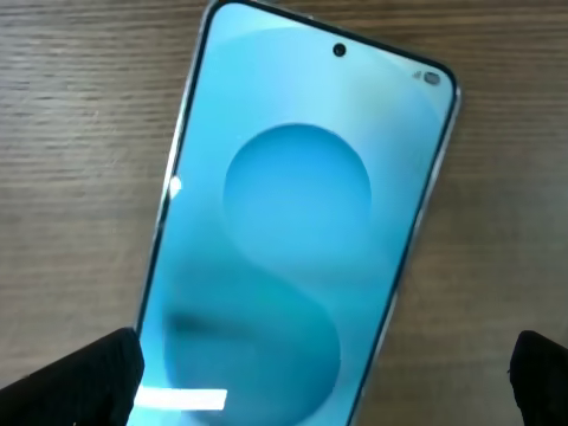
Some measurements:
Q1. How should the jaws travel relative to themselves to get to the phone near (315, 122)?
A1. left 0.4 centimeters, up 4.9 centimeters, forward 3.2 centimeters

